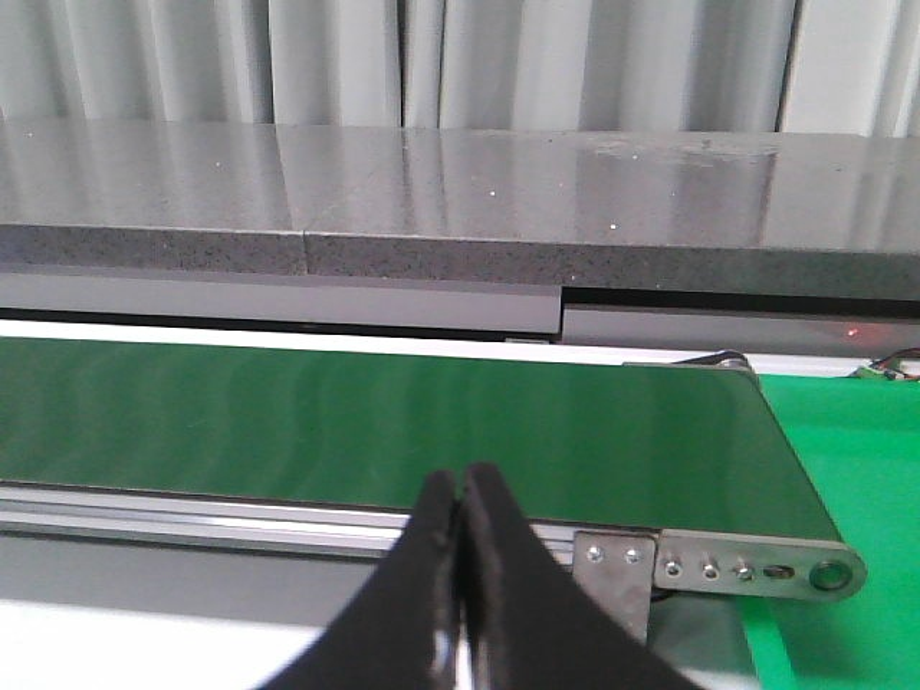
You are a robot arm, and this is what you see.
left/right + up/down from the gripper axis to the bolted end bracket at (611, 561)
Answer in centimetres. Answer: You'd move 6.2cm right and 12.7cm down.
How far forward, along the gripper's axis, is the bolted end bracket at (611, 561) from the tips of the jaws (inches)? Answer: Looks like 5.9in.
